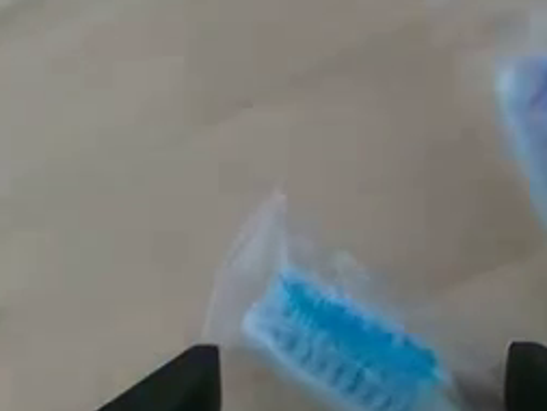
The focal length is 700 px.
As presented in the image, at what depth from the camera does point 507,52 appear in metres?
0.118

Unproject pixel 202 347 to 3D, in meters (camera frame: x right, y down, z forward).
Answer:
(-0.011, 0.022, 0.108)

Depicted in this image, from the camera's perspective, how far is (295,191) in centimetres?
12.1

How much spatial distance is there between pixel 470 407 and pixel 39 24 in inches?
4.21

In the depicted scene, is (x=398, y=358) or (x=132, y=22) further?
(x=132, y=22)

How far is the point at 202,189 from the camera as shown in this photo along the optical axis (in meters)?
0.125

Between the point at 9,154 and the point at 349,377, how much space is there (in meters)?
0.077

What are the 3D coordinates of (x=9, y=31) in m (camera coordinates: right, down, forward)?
(-0.052, -0.034, 0.142)

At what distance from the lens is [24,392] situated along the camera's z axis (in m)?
0.124

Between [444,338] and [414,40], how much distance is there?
5.1 cm

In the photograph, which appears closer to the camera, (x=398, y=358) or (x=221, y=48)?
(x=398, y=358)

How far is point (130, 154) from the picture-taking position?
5.11 inches

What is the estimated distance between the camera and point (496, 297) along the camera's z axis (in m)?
0.109

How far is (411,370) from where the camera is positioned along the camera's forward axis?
109 millimetres

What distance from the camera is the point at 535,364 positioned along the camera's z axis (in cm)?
9.5

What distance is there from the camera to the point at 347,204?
11.8 cm

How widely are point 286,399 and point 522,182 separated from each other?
0.052 meters

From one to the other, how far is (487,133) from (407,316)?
3.3cm

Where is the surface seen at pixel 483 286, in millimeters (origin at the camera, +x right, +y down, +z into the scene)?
(33, 13, 110)
